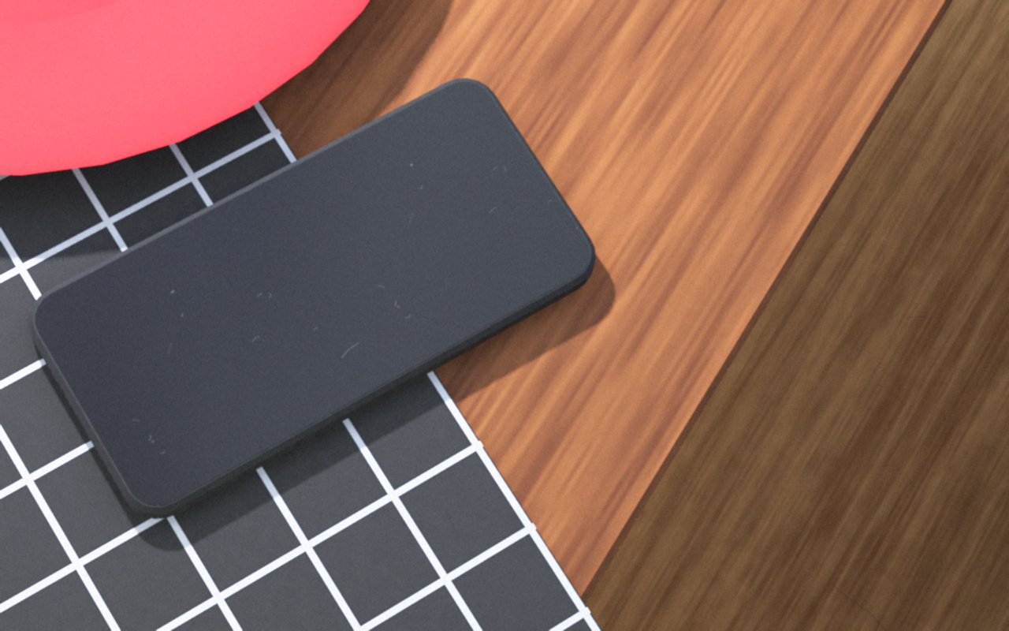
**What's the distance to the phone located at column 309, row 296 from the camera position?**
about 0.605 metres

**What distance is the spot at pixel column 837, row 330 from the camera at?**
about 1.303 metres

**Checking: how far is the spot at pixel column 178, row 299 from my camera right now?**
about 0.602 metres

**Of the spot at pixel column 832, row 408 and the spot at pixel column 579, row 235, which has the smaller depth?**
the spot at pixel column 579, row 235

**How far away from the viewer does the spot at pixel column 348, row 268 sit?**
about 0.609 metres

